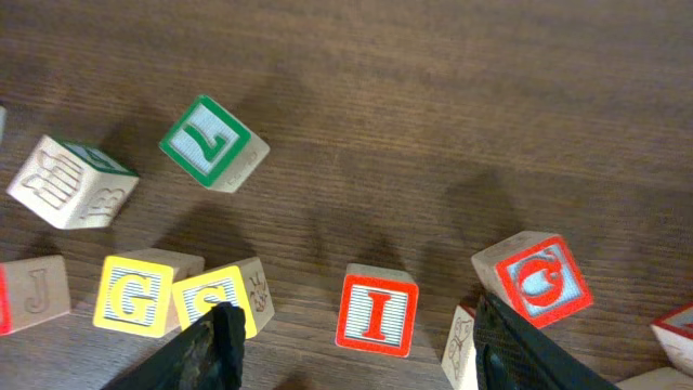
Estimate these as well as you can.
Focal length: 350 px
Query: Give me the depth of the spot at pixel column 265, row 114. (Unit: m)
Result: 0.180 meters
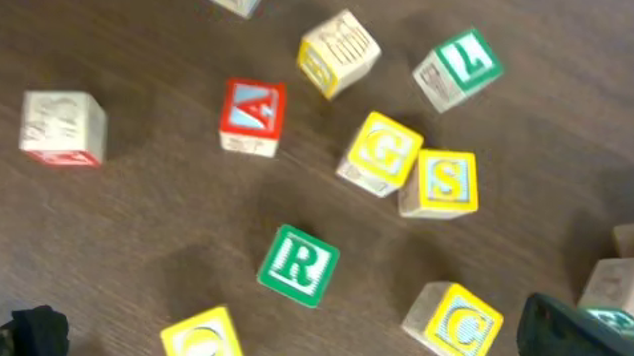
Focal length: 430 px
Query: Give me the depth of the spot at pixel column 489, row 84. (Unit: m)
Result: 0.279 meters
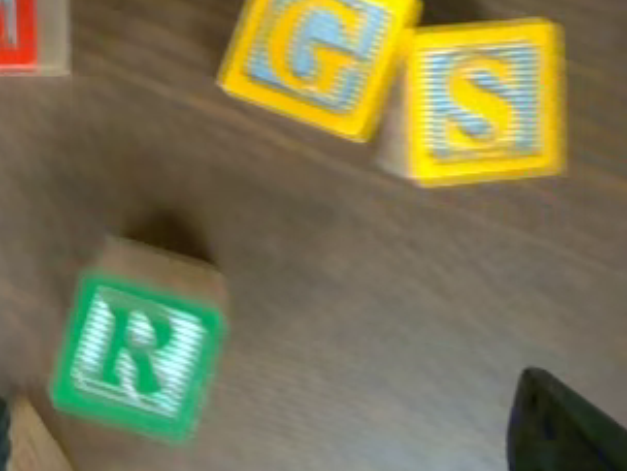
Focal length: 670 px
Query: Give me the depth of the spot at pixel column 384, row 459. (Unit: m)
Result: 0.185 meters
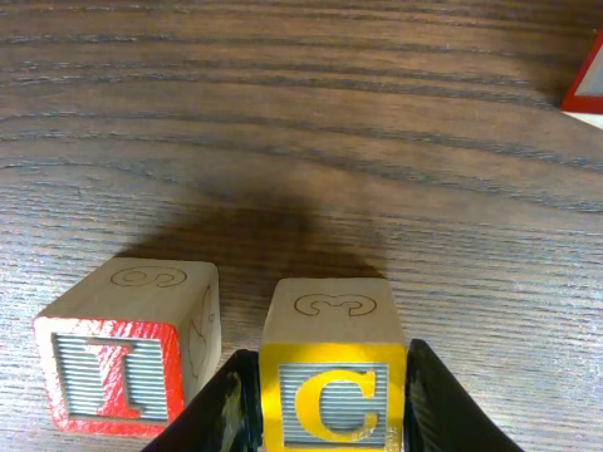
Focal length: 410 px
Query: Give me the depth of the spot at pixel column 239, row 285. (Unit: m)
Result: 0.111 meters
